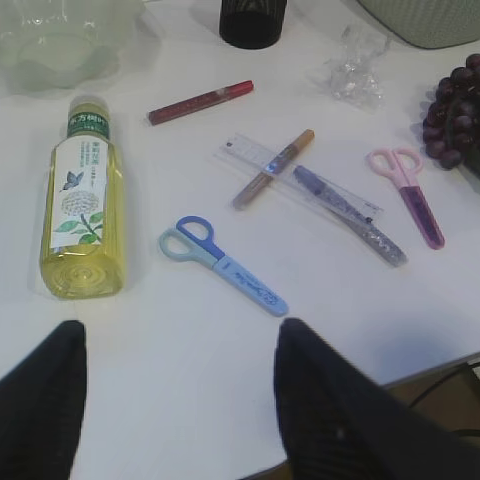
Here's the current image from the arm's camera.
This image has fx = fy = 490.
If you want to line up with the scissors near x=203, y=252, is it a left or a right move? Right
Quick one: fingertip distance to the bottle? 24.7 cm
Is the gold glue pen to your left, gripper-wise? No
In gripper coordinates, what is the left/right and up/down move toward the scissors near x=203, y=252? Right by 2.3 cm; down by 10.1 cm
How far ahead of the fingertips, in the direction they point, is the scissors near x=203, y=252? 28.2 cm
